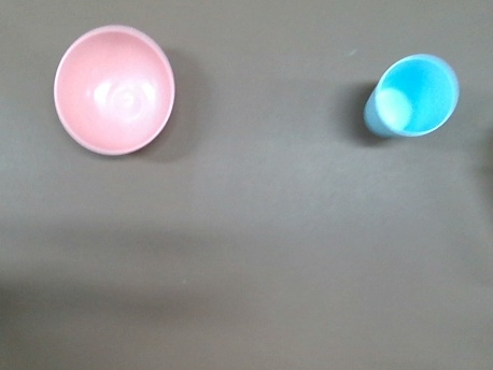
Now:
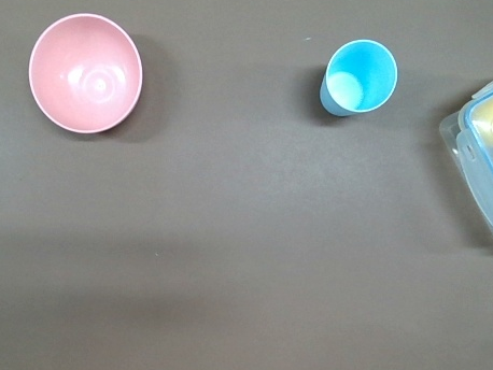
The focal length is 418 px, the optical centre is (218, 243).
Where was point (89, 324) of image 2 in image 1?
[112, 353]
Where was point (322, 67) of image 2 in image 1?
[368, 83]
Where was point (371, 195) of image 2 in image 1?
[419, 222]
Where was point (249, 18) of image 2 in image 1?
[289, 31]
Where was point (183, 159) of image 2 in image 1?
[215, 181]
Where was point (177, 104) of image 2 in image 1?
[209, 122]
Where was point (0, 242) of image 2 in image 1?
[21, 265]
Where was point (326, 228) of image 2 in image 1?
[368, 257]
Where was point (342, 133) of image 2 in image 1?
[389, 155]
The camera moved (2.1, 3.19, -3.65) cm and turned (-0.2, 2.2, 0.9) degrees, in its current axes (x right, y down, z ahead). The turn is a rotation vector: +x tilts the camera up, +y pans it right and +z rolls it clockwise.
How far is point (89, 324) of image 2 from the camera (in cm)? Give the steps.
Match in image 1: (112, 353)
Lens distortion: small
With the camera's turn undone = (112, 353) rotated by (0.2, -2.2, -0.9) degrees = (97, 354)
Disparity in y = 354 - 324 = 30 px
Pixels from centre = 354 - 243 = 111 px
Depth = (focal length * move down - pixels from centre * move ahead) / disparity = (418 * 3.19 - 111 * (-3.65)) / 30 = (1333.42 - (-405.15)) / 30 = 1738.57 / 30 = 58.0 cm
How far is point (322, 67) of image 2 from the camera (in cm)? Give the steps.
Match in image 1: (368, 83)
Lens distortion: small
With the camera's turn undone = (368, 83) rotated by (0.2, -2.2, -0.9) degrees = (348, 81)
Disparity in x = 348 - 322 = 26 px
Pixels from centre = 348 - 218 = 130 px
Depth = (focal length * move right - pixels from centre * move ahead) / disparity = (418 * 2.1 - 130 * (-3.65)) / 26 = (877.8 - (-474.5)) / 26 = 1352.3 / 26 = 52.0 cm
